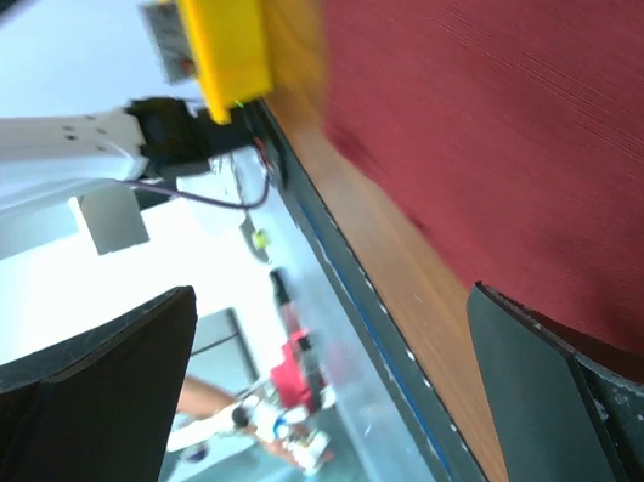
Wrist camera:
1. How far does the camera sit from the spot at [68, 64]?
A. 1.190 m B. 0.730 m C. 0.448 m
B
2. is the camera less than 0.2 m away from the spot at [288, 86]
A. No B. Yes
A
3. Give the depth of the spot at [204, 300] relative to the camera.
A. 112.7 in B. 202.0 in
A
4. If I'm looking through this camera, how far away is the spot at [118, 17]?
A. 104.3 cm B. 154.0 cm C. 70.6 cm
C
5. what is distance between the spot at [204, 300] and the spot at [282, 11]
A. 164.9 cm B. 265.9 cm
B
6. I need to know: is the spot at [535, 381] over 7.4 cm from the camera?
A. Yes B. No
A
